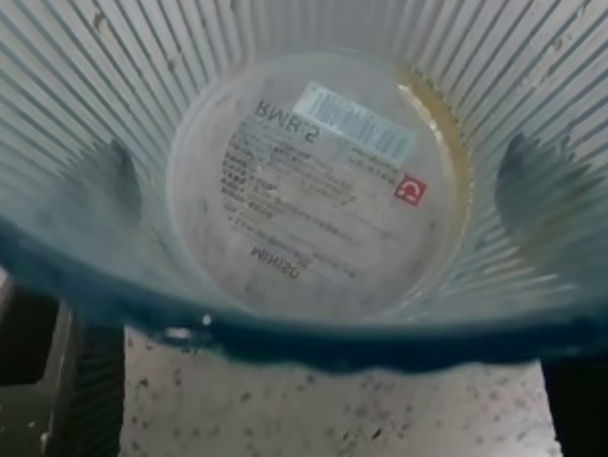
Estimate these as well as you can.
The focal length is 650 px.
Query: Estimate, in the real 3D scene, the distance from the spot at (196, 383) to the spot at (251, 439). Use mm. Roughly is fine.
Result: about 25 millimeters
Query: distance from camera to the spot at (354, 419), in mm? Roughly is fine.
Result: about 201 millimeters
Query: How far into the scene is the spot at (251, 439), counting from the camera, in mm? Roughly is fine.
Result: about 205 millimeters
